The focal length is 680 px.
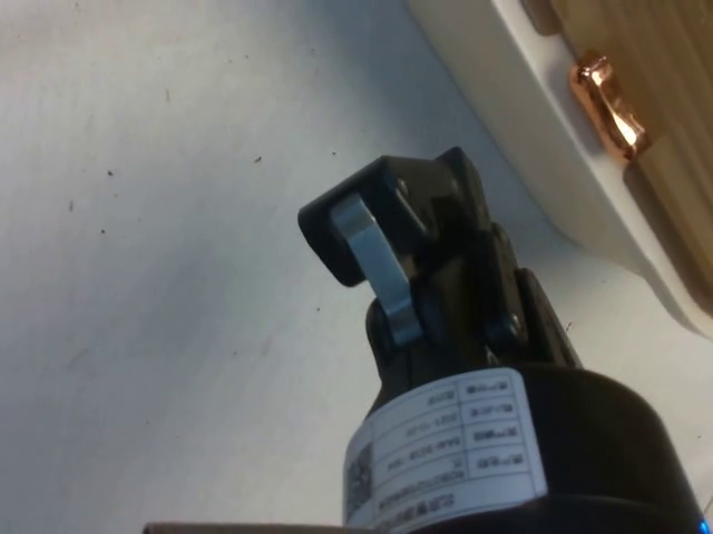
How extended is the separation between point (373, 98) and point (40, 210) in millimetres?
178

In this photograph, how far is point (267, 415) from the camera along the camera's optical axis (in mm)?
402

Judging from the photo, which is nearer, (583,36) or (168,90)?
(583,36)

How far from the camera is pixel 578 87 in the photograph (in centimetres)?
23.7

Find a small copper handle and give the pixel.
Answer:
(607, 106)

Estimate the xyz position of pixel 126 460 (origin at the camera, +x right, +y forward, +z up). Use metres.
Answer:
(-0.131, 0.384, -0.102)

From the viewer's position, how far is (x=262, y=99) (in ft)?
1.14

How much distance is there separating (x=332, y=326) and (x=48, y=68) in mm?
197

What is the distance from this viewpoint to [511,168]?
400 mm

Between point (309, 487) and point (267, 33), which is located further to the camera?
point (309, 487)

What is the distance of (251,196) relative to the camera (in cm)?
36.1

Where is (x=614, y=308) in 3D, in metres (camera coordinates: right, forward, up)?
(0.170, 0.454, -0.020)

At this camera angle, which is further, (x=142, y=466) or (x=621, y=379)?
(x=621, y=379)

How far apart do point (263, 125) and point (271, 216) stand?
48 millimetres

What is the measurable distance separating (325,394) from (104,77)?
0.21m

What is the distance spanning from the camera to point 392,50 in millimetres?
359

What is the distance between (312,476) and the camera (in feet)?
1.39

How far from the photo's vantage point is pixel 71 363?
359 mm
